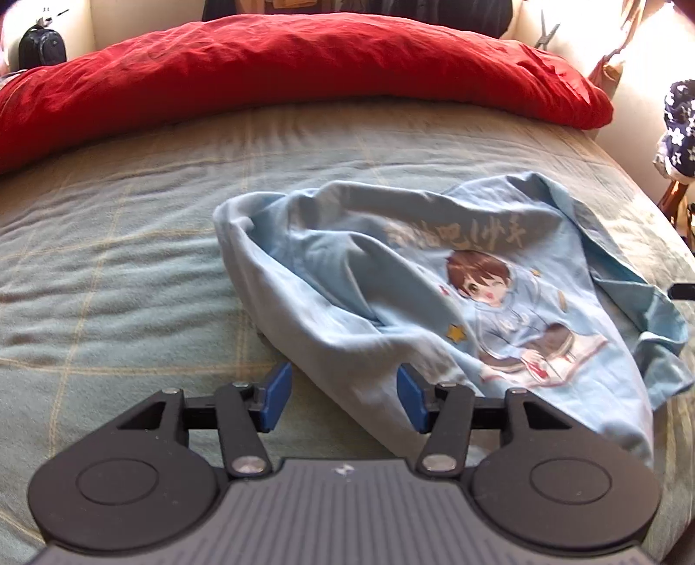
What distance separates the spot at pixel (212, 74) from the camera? I'd estimate 406 mm.
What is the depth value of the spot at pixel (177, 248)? 281 mm, roughly.
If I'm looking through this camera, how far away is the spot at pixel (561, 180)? Estimated at 422 mm.
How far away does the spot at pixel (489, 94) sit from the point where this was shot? Its depth is about 531 mm.
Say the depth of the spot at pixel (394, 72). 473 mm.
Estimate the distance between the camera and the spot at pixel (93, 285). 244 mm or so.
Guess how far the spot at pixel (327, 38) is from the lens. About 449 mm from the camera.
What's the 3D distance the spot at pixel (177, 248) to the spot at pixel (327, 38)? Approximately 466 mm.
